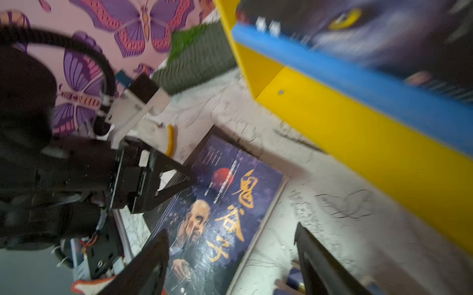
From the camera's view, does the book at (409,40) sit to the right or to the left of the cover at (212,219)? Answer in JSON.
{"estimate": "right"}
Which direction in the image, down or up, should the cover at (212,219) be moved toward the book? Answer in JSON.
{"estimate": "up"}
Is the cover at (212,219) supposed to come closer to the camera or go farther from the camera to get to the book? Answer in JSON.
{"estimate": "closer"}
